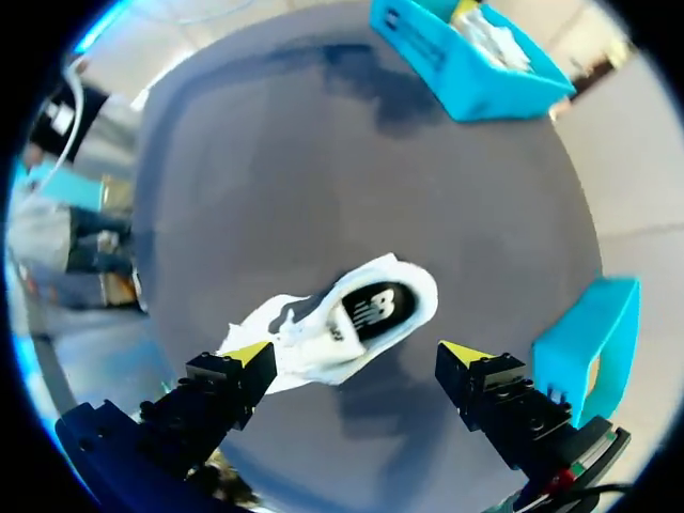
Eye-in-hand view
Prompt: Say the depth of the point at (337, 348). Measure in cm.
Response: Depth: 19.3 centimeters.

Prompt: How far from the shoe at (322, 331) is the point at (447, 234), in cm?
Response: approx 21.4 centimeters

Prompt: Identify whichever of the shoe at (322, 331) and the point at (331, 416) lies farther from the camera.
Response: My answer is the point at (331, 416).

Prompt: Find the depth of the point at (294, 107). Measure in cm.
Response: The depth is 29.7 centimeters.

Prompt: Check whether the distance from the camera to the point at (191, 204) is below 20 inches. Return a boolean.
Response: true

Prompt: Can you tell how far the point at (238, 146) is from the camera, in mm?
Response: About 293 millimeters from the camera.

